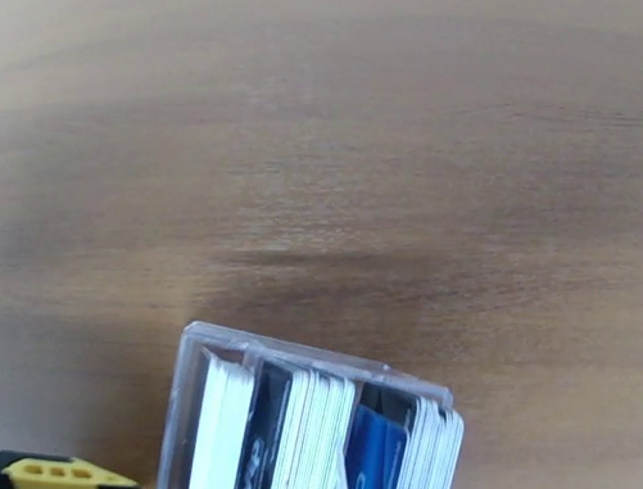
What is the distance between the camera and the spot at column 105, row 184? Roughly is fine. Use a full sentence.
Answer:
From the lens, the spot at column 105, row 184 is about 270 millimetres away.
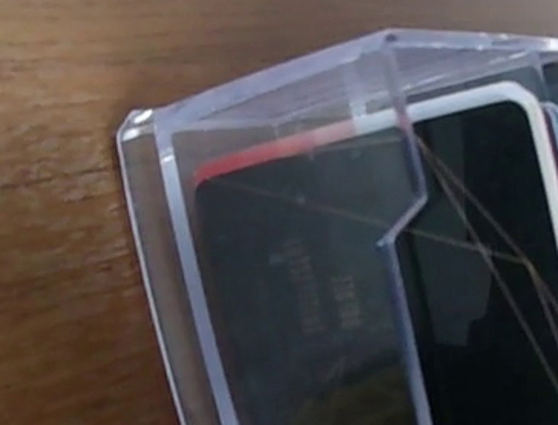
What is the distance between the camera and the spot at column 370, row 91? Roughly is fine. Use a full sentence.
Answer:
From the lens, the spot at column 370, row 91 is about 84 millimetres away.
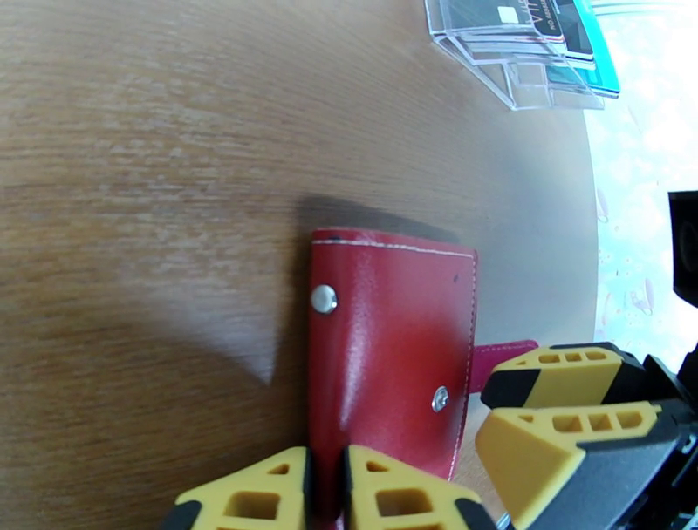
What is the distance between the camera and the spot at column 526, row 274? Roughly is fine. Use a full sentence.
Answer:
From the lens, the spot at column 526, row 274 is about 196 millimetres away.
